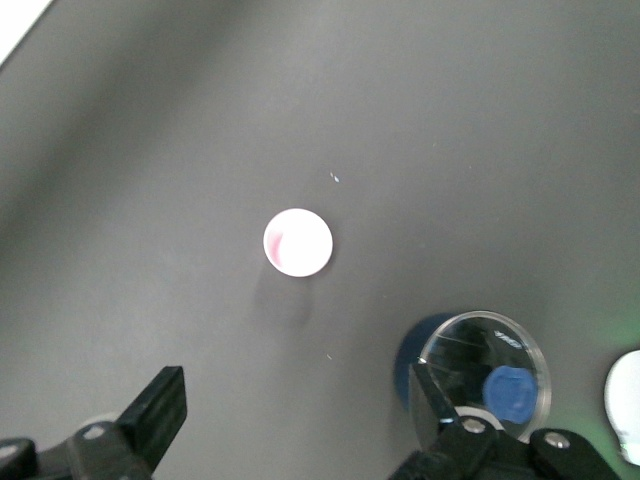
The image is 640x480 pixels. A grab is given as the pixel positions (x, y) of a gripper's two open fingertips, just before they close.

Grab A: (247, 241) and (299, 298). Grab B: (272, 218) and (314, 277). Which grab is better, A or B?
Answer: B

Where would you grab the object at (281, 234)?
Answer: [[267, 220], [323, 270]]

